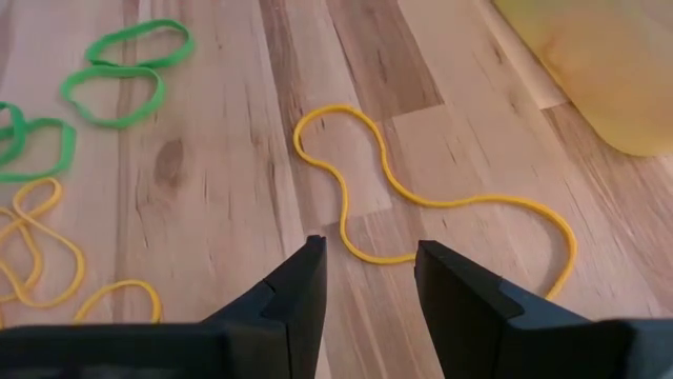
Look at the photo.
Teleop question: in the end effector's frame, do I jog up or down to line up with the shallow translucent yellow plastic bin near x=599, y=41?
It's up.
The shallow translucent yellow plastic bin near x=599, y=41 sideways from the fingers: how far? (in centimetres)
Close to 13.0 centimetres to the right.
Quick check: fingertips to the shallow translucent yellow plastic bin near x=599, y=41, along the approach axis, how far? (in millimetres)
About 107 millimetres.
